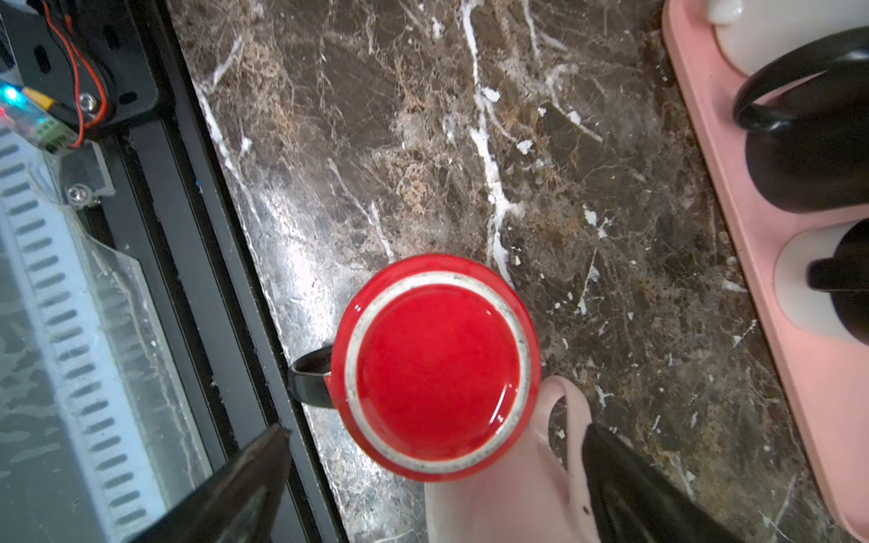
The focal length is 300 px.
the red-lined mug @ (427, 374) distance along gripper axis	0.9 inches
